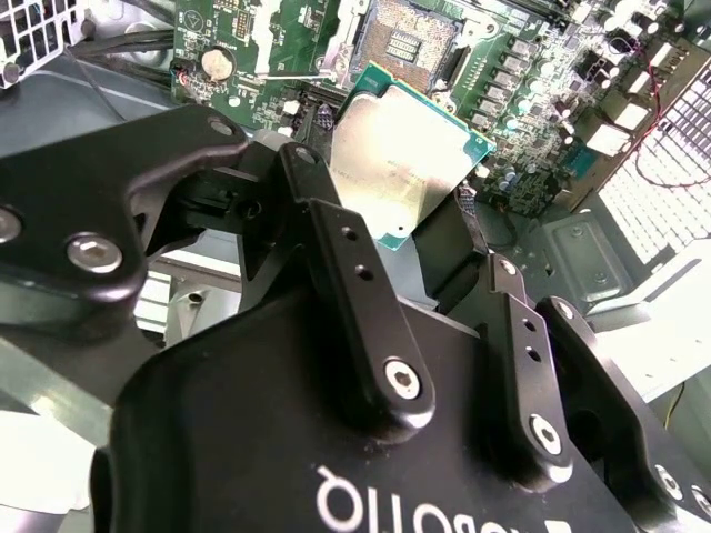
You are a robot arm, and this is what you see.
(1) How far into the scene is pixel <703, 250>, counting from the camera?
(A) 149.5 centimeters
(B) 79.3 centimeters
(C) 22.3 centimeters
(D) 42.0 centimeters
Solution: C
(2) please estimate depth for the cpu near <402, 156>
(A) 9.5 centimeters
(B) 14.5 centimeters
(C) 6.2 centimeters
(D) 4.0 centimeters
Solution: B
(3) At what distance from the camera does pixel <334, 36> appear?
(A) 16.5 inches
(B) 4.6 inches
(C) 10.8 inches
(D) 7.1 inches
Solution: C
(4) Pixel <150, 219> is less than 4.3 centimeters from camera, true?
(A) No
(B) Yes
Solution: A
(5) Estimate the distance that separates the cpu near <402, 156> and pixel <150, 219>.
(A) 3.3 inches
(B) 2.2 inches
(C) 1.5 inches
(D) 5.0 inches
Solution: A
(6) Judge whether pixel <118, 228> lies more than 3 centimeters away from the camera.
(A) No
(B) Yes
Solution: B
